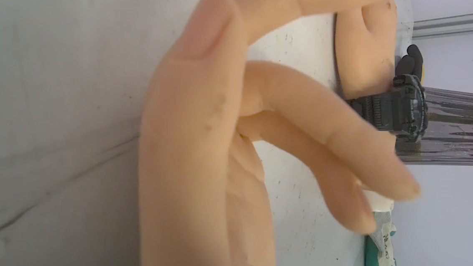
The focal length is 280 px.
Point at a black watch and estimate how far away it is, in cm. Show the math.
Position in the image: (396, 111)
Edge pixels: (384, 93), (408, 141)
Apparent span = √((408 − 384)² + (141 − 93)²) = 54 px
Real span ≈ 4.5 cm
Depth = focal length × real span ÷ apparent span = 280 × 4.5 ÷ 54 = 23.3 cm
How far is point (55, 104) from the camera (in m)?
0.078
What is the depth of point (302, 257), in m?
0.227
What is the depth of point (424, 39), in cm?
67.7
